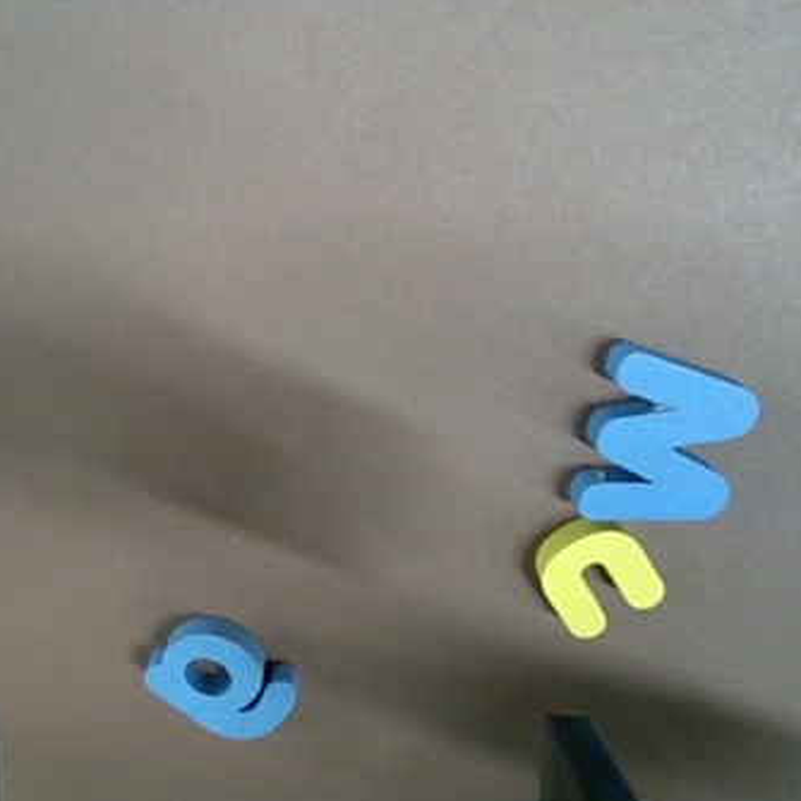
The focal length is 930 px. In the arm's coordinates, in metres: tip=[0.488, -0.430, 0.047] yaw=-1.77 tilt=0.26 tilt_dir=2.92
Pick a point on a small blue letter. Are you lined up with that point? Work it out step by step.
Small blue letter: at (221, 675)
Spot straight below the gripper: (284, 596)
Error right in the picture ≈ -0.016 m
Error up in the picture ≈ -0.022 m
Picture right, in the arm's axes = (cos(yaw), sin(yaw)) = (cos(-1.77), sin(-1.77)) = (-0.198, -0.980)
Picture up, in the arm's axes = (-sin(yaw), cos(yaw)) = (0.980, -0.198)
Move = error right × picture right + error up × picture up = -0.016 × (-0.198, -0.980) + (-0.022) × (0.980, -0.198) = (-0.018, 0.020) m
New position = tip + move = (0.488, -0.430) + (-0.018, 0.020) = (0.470, -0.410) m
Length of the move = √((-0.018)² + 0.020²) = 0.027 m
Lined up (within 0.02 m)? 0.027 ≥ 0.02, so no
